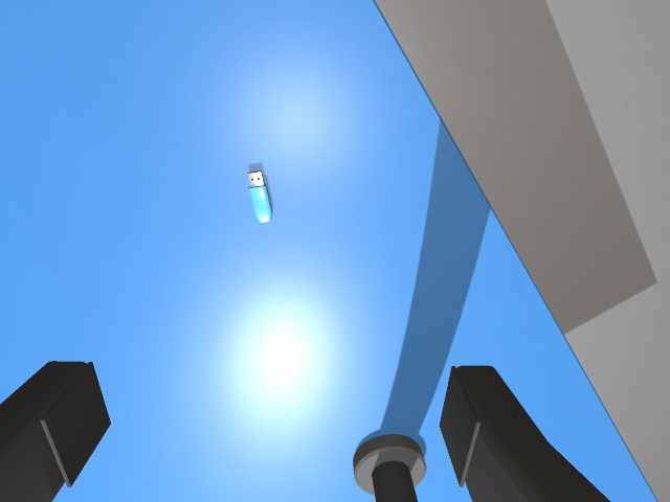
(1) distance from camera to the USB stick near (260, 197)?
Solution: 31.7 centimetres
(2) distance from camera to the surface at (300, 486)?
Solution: 48.1 centimetres
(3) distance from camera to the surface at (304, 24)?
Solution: 27.7 centimetres
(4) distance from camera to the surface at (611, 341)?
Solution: 139.4 centimetres
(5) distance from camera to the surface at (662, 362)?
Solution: 145.1 centimetres
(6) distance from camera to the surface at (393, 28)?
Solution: 94.4 centimetres
